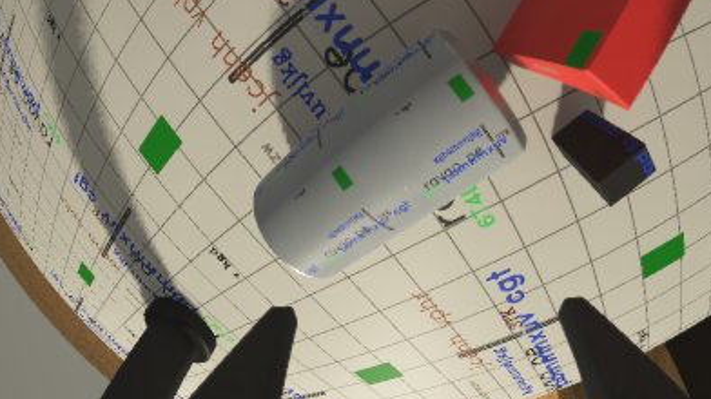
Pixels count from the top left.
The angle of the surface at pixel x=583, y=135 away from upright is 0 deg.
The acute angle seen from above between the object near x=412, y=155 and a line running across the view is 43 deg.
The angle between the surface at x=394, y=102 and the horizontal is 38 deg.
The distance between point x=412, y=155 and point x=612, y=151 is 88mm.
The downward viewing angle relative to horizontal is 60 deg.
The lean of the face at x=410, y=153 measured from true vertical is 85 deg.
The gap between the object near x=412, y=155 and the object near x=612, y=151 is 27mm.
